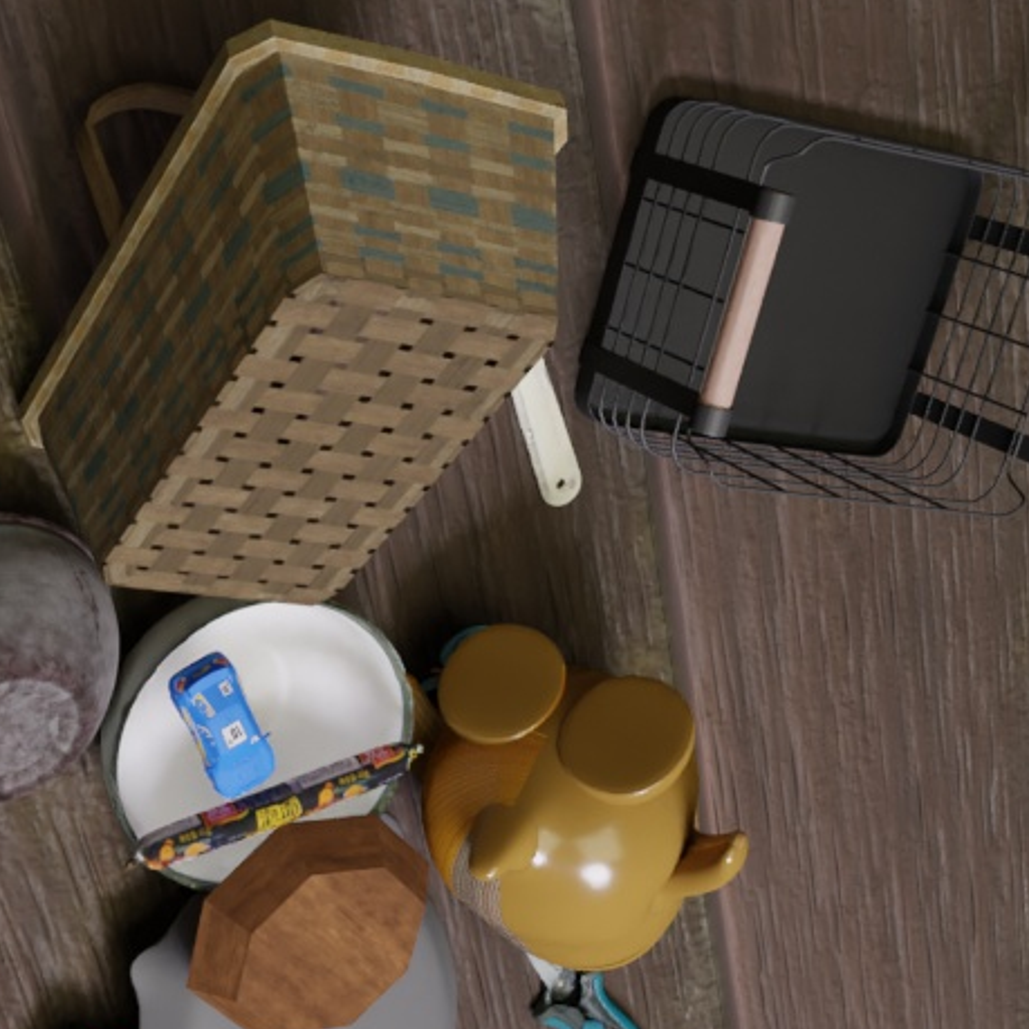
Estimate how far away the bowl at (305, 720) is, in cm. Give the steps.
Endpoints: (123, 826), (378, 629)
Actual size ≈ 15.4 cm
Apparent size = √((378 - 123)² + (826 - 629)²) = 322 px
Focal length ≈ 2060 px
Depth = focal length · actual size / apparent size = 2060 · 15.4 / 322 = 98.5 cm
